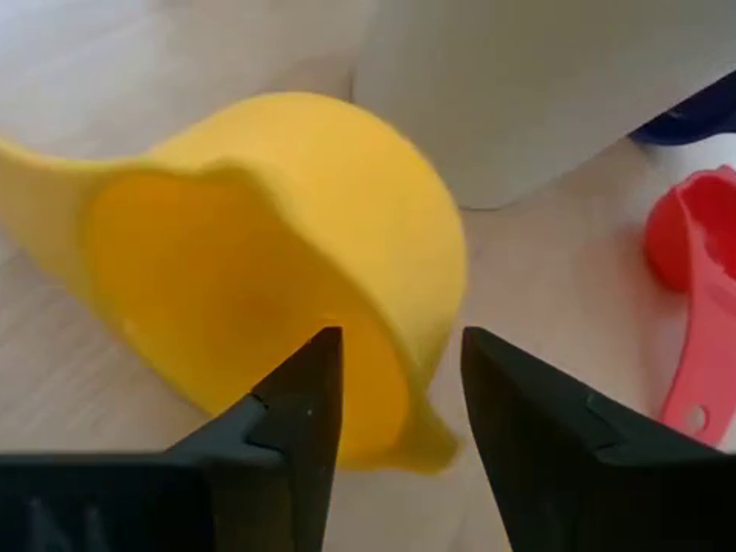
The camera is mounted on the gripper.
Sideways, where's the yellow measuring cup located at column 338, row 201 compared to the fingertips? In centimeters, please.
Left by 1.5 centimeters.

